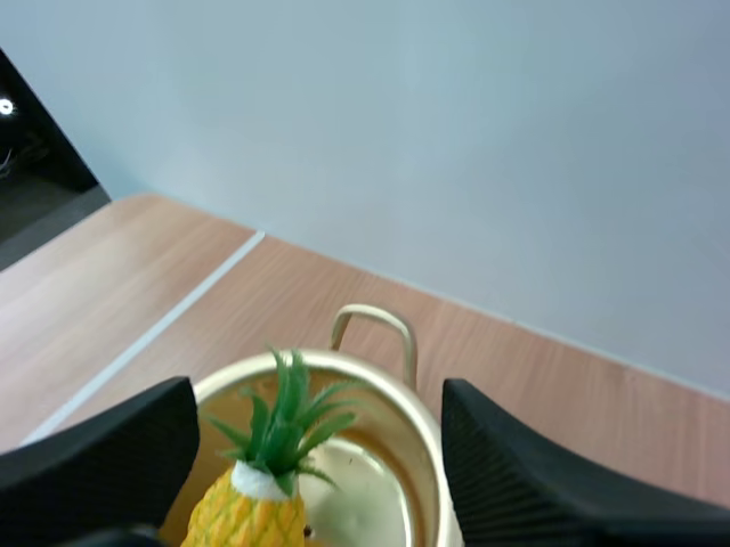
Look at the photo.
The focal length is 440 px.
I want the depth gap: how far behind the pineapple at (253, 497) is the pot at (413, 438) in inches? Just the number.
1.7

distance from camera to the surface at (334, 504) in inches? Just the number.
10.2

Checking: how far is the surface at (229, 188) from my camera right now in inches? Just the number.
18.0

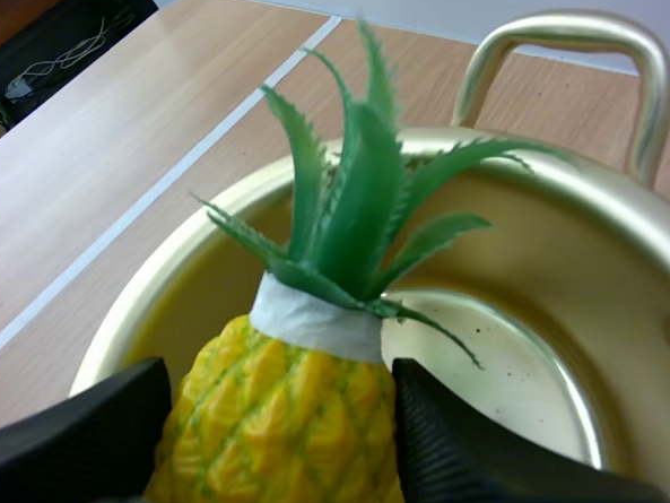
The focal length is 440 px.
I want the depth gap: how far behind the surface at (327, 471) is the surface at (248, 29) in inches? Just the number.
14.0

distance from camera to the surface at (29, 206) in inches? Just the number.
15.8

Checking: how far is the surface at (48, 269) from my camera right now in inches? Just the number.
13.8

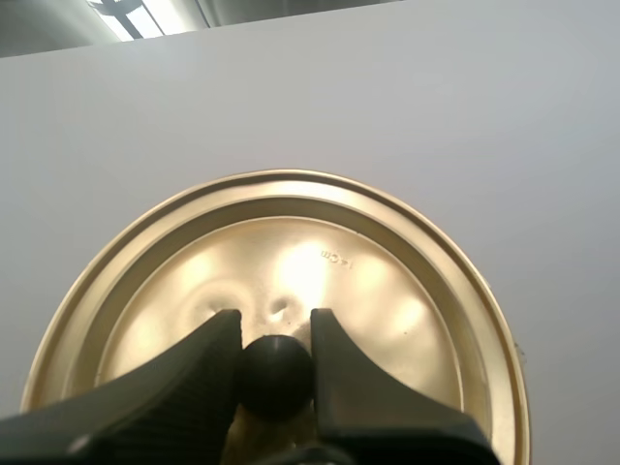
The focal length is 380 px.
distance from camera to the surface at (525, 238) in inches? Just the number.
14.5

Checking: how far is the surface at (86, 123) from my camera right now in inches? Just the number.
16.2

